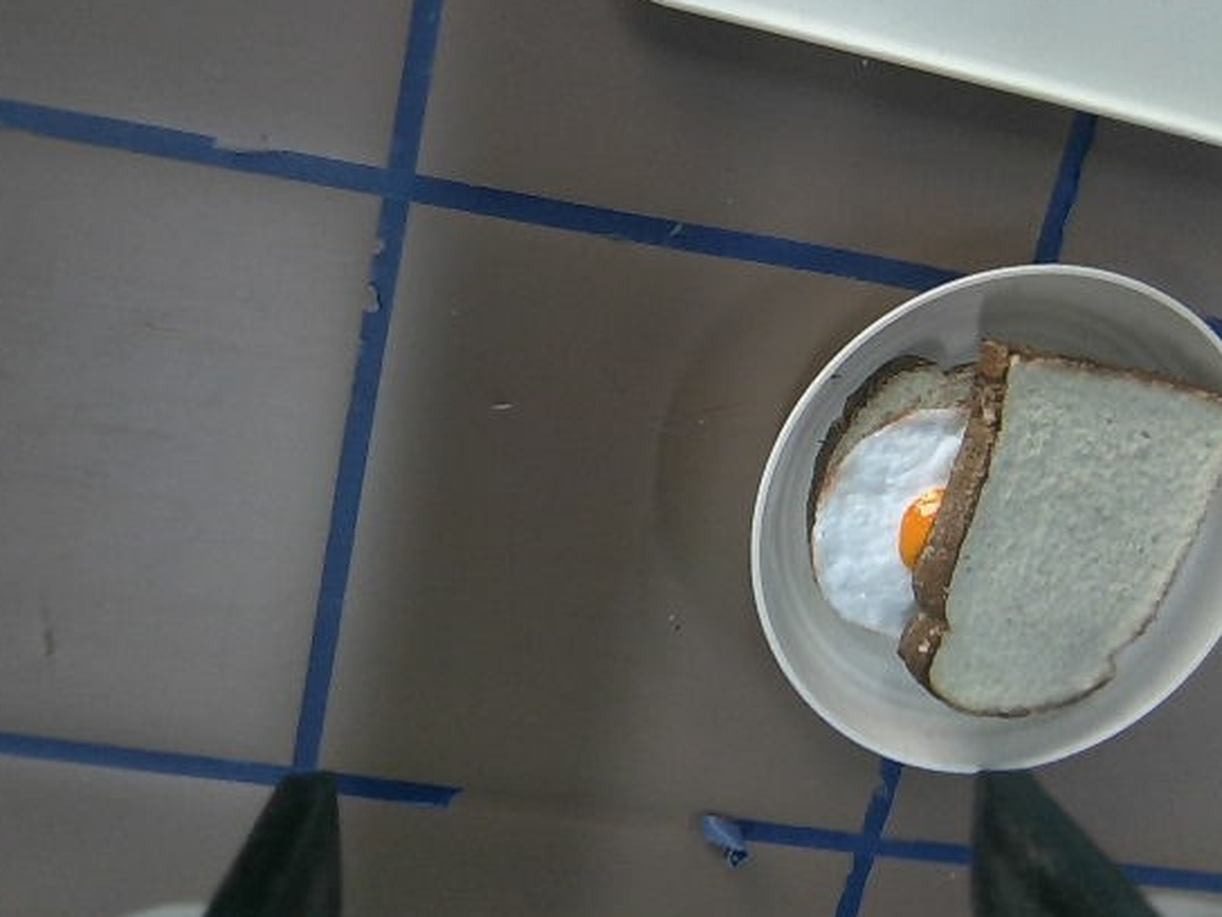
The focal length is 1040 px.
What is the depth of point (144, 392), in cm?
37.8
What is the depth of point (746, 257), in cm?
38.1
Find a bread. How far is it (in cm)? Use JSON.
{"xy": [1086, 477], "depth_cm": 37.0}
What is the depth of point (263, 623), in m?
0.404
